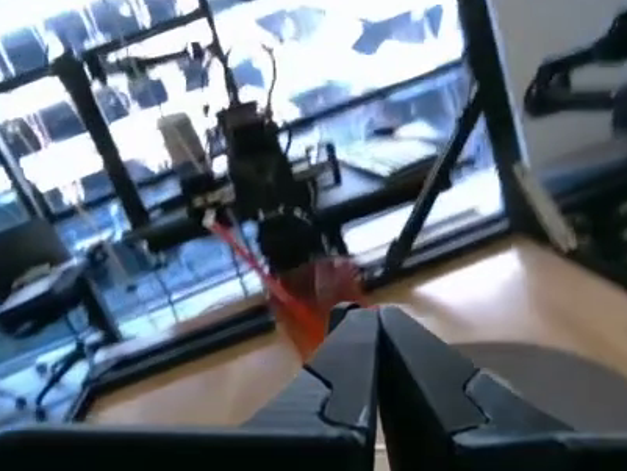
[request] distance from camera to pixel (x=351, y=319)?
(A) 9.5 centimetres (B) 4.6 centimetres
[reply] A
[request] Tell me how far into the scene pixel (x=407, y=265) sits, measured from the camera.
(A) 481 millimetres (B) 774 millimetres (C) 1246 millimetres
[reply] B
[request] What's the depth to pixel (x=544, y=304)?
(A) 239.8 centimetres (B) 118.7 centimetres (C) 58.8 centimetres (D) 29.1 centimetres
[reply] C
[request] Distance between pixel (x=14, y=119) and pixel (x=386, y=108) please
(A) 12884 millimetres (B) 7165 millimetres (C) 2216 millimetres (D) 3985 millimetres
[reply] C
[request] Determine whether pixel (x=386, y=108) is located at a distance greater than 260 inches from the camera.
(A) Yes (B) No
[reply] B
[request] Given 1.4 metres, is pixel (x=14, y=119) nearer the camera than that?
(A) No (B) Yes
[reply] A
